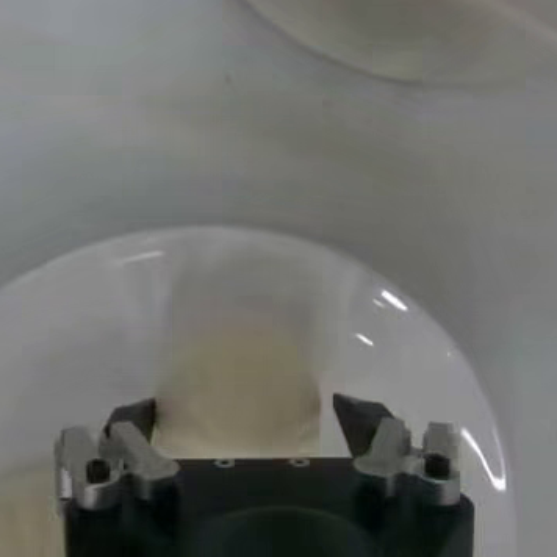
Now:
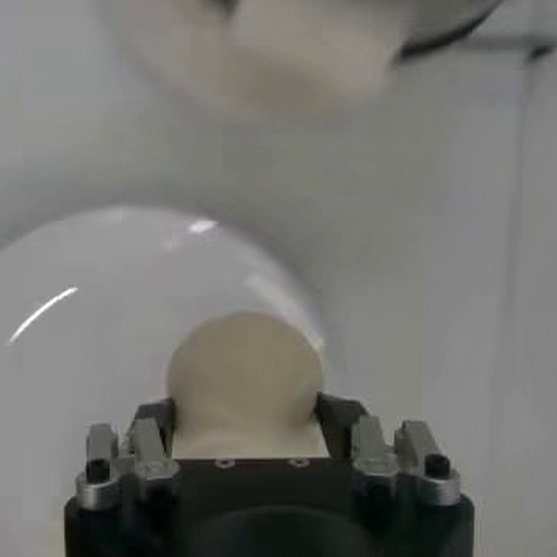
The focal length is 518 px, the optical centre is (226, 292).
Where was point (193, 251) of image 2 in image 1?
[297, 294]
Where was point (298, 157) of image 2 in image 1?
[462, 136]
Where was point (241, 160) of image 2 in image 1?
[374, 141]
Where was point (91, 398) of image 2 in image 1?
hidden
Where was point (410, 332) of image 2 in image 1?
out of view
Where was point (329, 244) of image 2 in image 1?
[505, 277]
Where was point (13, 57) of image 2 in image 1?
out of view
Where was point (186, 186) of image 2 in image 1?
[286, 185]
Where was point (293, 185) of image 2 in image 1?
[453, 182]
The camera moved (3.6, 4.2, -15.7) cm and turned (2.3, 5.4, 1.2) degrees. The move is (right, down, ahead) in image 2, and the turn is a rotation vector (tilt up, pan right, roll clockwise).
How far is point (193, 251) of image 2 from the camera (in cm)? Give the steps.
In image 1: (297, 294)
Lens distortion: small
Without the rotation = (297, 294) rotated by (-2.3, -5.4, -1.2) degrees = (248, 314)
Disparity in y = 314 - 251 = 63 px
Pixels from centre = 314 - 292 = 22 px
Depth = (focal length × move down - pixels from centre × move ahead) / disparity = (518 × 4.2 - 22 × (-15.7)) / 63 = (2175.6 - (-345.4)) / 63 = 2521 / 63 = 40.0 cm
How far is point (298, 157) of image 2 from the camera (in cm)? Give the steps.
In image 1: (462, 136)
Lens distortion: small
Without the rotation = (462, 136) rotated by (-2.3, -5.4, -1.2) degrees = (400, 160)
Disparity in x = 400 - 298 = 102 px
Pixels from centre = 400 - 226 = 174 px
Depth = (focal length × move right - pixels from centre × move ahead) / disparity = (518 × 3.6 - 174 × (-15.7)) / 102 = (1864.8 - (-2731.8)) / 102 = 4596.6 / 102 = 45.1 cm
